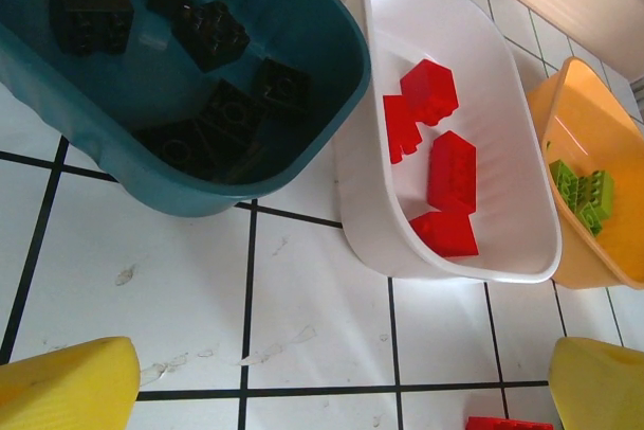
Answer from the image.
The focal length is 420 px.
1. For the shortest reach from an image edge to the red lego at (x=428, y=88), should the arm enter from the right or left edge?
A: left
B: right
B: right
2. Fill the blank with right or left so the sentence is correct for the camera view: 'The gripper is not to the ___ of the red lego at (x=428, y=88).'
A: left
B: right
B: right
